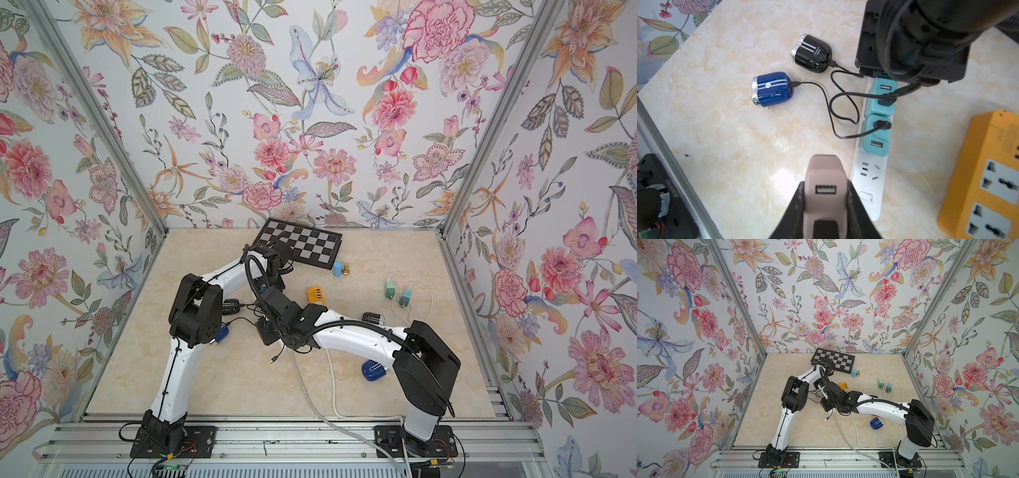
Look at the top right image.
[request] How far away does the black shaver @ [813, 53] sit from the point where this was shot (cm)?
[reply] 23.1 centimetres
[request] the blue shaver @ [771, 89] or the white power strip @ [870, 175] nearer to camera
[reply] the white power strip
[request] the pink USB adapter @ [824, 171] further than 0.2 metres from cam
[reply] no
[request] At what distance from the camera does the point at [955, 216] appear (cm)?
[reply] 15.4 centimetres
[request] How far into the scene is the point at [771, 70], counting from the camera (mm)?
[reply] 277 millimetres
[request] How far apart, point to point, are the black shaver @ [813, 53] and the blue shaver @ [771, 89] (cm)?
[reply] 9.1 centimetres
